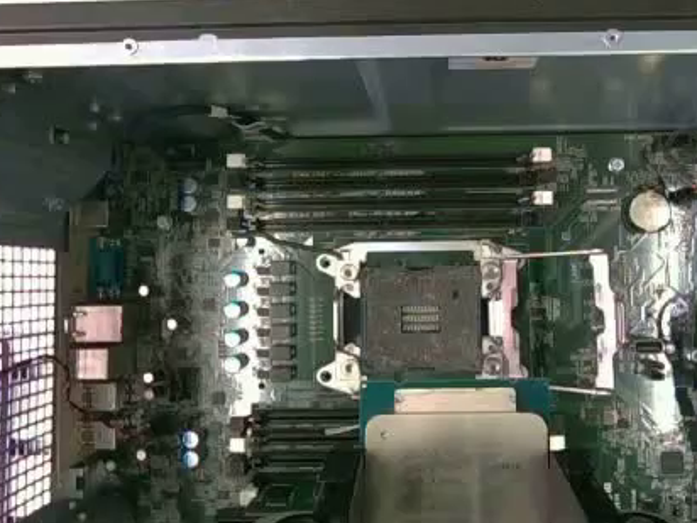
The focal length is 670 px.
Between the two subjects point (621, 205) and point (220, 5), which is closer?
point (220, 5)

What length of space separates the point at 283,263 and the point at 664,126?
0.198 meters

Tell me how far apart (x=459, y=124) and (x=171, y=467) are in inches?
8.61

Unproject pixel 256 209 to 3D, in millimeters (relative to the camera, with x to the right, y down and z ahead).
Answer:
(-45, -26, 339)

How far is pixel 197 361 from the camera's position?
1.133 feet

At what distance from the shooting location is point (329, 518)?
0.118 metres

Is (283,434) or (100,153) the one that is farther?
(283,434)

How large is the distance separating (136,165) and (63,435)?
13.3 cm

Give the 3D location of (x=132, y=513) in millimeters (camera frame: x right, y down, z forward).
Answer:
(-104, 122, 346)

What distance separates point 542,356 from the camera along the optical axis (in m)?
0.325

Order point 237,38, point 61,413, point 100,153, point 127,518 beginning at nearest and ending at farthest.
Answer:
1. point 237,38
2. point 100,153
3. point 61,413
4. point 127,518

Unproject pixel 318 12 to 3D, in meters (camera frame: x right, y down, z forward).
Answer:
(-0.008, -0.071, 0.189)

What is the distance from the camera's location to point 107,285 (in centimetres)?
34.3

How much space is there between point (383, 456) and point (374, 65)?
131mm

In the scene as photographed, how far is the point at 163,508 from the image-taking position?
0.346m

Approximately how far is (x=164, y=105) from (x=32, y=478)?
167 millimetres

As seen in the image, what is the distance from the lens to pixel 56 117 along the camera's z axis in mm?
261

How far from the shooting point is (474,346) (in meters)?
0.324

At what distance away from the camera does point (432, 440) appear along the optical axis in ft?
0.516

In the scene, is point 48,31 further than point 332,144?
No

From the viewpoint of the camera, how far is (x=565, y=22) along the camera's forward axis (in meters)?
0.181

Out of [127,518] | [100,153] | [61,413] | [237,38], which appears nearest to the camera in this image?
[237,38]

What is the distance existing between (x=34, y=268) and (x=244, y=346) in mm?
100
